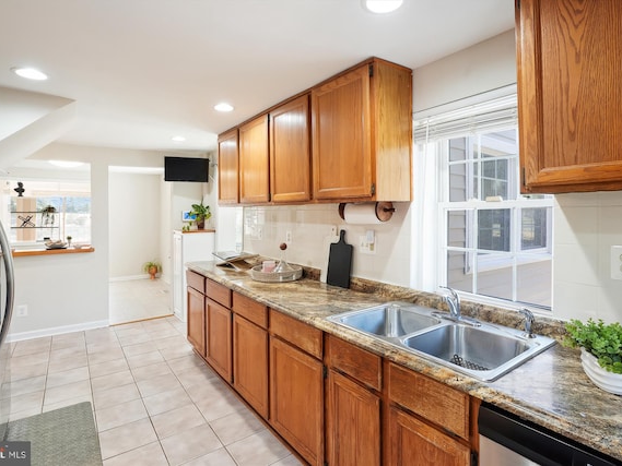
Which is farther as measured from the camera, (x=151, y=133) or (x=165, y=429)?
(x=151, y=133)

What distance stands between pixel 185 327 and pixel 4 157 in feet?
8.31

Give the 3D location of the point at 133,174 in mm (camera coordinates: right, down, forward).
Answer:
(-3591, -1196, 7059)

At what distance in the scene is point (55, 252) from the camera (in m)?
3.95

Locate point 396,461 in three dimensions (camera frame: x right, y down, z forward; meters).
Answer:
(0.33, 0.90, 1.39)

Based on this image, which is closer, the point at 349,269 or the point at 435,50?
the point at 435,50

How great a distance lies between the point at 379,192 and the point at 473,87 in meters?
0.70

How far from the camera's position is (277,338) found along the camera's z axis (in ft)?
6.88

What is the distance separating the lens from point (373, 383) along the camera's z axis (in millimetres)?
1471

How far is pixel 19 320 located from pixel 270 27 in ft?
13.7

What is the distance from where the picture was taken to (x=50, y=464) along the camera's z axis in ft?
6.38

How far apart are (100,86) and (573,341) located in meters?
2.90

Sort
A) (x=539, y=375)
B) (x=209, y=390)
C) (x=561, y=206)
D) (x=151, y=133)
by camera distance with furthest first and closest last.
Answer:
1. (x=151, y=133)
2. (x=209, y=390)
3. (x=561, y=206)
4. (x=539, y=375)

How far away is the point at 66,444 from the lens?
211 cm

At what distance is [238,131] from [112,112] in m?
1.06

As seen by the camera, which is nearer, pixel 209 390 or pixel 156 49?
pixel 156 49

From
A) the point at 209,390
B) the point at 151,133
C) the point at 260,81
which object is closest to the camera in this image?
the point at 260,81

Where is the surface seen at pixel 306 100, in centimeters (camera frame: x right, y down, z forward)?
(-3, -90, 238)

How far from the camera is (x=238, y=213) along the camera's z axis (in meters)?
4.33

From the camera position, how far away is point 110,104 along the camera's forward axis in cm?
272

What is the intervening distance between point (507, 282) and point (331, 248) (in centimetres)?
116

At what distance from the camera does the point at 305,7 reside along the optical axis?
148 cm

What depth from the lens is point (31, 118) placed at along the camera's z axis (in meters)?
2.47
